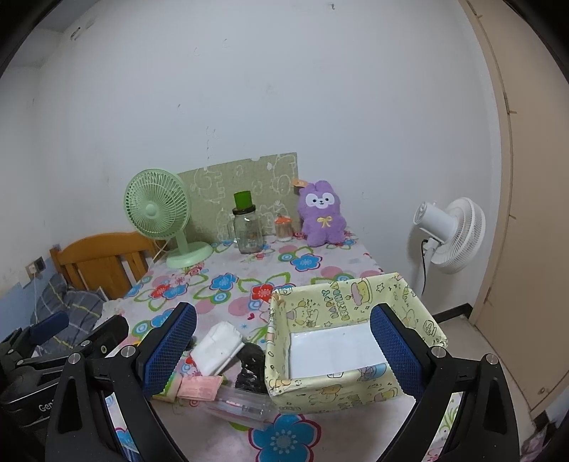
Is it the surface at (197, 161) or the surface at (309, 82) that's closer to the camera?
surface at (309, 82)
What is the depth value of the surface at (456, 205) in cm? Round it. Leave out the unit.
61
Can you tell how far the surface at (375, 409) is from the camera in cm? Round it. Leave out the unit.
20
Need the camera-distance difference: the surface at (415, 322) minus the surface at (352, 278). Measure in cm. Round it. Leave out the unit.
-25
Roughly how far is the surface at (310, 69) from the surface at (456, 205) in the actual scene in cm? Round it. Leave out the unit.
71
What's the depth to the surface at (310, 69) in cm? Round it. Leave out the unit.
57
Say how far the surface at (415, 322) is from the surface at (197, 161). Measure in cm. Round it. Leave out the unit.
77
